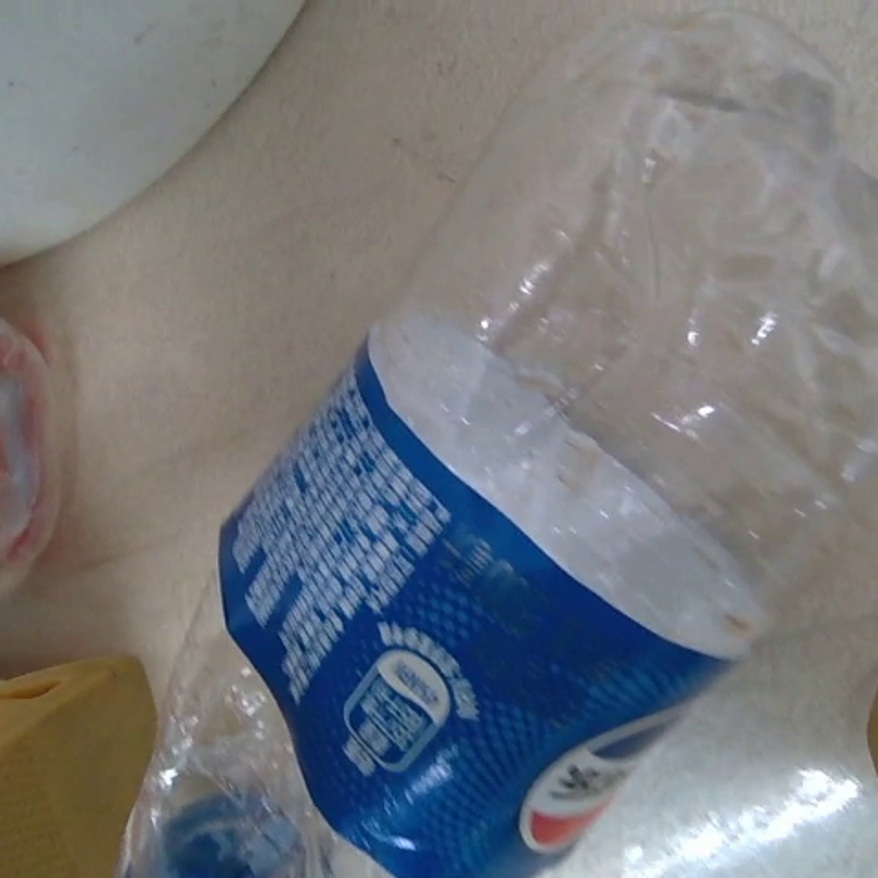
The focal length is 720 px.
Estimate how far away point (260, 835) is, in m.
0.109
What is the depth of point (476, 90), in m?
0.111
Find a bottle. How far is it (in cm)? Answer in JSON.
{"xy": [683, 346], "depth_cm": 10.6}
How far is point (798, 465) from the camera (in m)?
0.104
